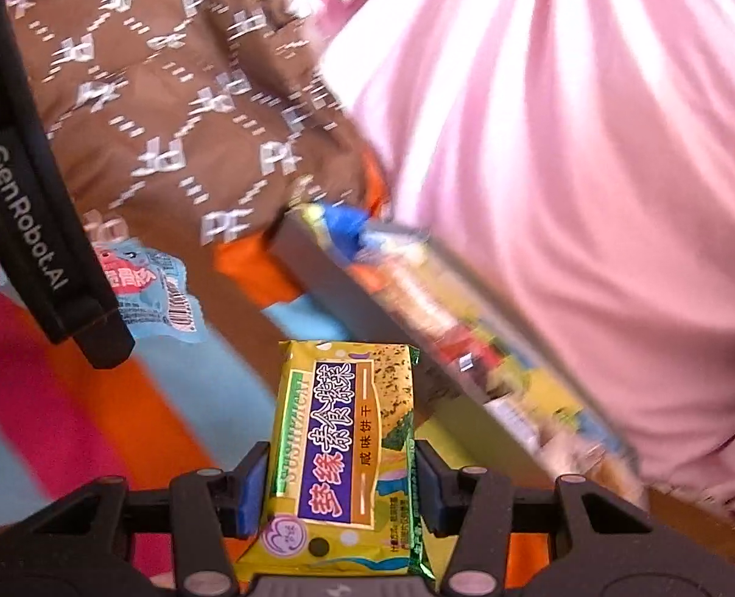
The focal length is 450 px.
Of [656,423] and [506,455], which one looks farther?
[656,423]

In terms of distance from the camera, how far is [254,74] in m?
0.36

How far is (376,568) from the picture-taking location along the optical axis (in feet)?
0.33

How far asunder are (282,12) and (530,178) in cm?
36.7

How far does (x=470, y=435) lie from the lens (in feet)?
0.85

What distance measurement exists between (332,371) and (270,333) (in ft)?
0.46

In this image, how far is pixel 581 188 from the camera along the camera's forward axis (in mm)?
494

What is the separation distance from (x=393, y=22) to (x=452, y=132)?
0.19 metres

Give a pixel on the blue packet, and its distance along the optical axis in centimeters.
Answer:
[154, 286], 16.6 centimeters

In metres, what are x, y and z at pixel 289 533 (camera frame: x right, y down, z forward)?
(-0.020, 0.061, 0.106)

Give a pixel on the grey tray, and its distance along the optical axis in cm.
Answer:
(384, 323), 29.0 cm

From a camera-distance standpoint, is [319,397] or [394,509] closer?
[394,509]

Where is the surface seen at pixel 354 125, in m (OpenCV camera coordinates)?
(-0.012, -0.184, 0.455)

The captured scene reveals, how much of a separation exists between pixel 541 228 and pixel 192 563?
0.52 metres

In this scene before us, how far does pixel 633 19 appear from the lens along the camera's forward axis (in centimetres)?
47.5

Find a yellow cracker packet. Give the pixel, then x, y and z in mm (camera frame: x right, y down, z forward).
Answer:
(344,457), at (-6, 45, 123)

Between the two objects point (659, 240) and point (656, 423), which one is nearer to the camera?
point (656, 423)

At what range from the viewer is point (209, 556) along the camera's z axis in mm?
58

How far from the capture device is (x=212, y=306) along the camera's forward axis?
261mm

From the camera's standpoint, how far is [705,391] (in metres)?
0.43
